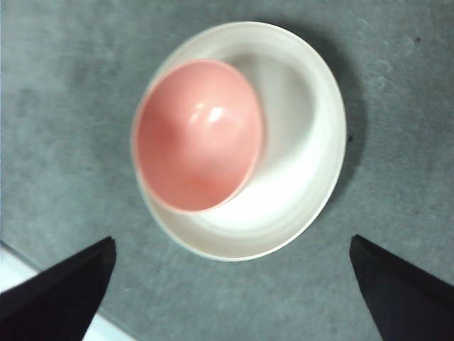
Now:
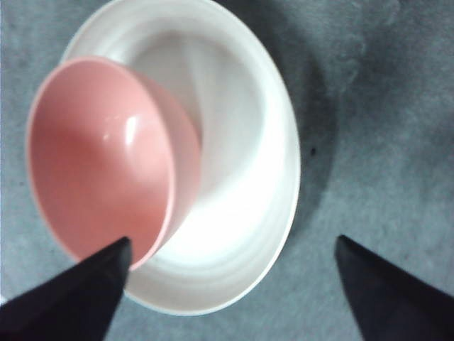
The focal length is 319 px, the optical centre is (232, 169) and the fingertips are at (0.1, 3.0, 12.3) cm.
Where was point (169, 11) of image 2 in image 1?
[252, 39]
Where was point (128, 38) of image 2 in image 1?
[215, 56]
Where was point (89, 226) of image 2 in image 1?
[171, 186]
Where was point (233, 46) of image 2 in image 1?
[297, 65]
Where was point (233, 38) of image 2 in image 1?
[299, 60]
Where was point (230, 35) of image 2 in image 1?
[297, 58]
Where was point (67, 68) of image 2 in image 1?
[183, 66]
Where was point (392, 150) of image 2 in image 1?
[407, 137]
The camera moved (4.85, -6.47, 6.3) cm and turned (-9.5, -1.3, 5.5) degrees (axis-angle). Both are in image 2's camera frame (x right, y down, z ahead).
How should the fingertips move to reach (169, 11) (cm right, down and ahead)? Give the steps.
In image 1: (252, 39)
Lens distortion: small
Corrected for the turn = (252, 39) rotated by (9.5, 1.3, -5.5) degrees = (245, -30)
Disparity in x = 245 - 169 = 76 px
Pixels from centre = 245 - 232 = 13 px
Depth = (focal length * move right - pixels from centre * move ahead) / disparity = (319 * 4.85 - 13 * 6.3) / 76 = (1547.15 - 81.9) / 76 = 1465.25 / 76 = 19.3 cm
Right of the camera = (x - centre x) * depth / focal length = (169 - 232) * 19.3 / 319 = -3.8 cm
Down from the camera = (y - centre y) * depth / focal length = (11 - 169) * 19.3 / 319 = -9.6 cm
From the fingertips = (right, down, depth) - fingertips = (-3.8, -9.6, 19.3) - (0.1, 3.0, 12.3) = (-3.9, -12.6, 7.0) cm
Would closing now pinch that exact spot? no
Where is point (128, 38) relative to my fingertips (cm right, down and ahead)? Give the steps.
In image 1: (215, 56)
Lens distortion: small
Corrected for the turn = (215, 56) rotated by (9.5, 1.3, -5.5) degrees = (207, -6)
Disparity in x = 207 - 128 = 79 px
Pixels from centre = 207 - 232 = -25 px
Depth = (focal length * move right - pixels from centre * move ahead) / disparity = (319 * 4.85 - (-25) * 6.3) / 79 = (1547.15 - (-157.5)) / 79 = 1704.65 / 79 = 21.6 cm
Right of the camera = (x - centre x) * depth / focal length = (128 - 232) * 21.6 / 319 = -7.0 cm
Down from the camera = (y - centre y) * depth / focal length = (38 - 169) * 21.6 / 319 = -8.9 cm
From the fingertips = (right, down, depth) - fingertips = (-7.0, -8.9, 21.6) - (0.1, 3.0, 12.3) = (-7.1, -11.9, 9.3) cm
Would closing now pinch that exact spot? no
